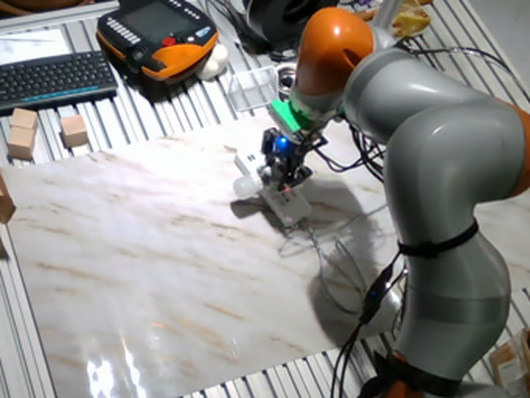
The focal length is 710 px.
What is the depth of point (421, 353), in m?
0.951
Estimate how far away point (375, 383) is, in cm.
101.1
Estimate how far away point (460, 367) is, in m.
0.941
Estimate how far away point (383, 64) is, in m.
1.047
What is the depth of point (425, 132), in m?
0.877
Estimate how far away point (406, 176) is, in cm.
88.9
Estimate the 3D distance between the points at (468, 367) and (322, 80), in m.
0.553
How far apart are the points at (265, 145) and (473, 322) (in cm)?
71.1
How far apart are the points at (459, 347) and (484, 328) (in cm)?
4.0
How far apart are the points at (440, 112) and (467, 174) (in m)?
0.092
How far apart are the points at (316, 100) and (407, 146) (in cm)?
41.8
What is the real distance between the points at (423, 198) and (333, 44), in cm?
40.1
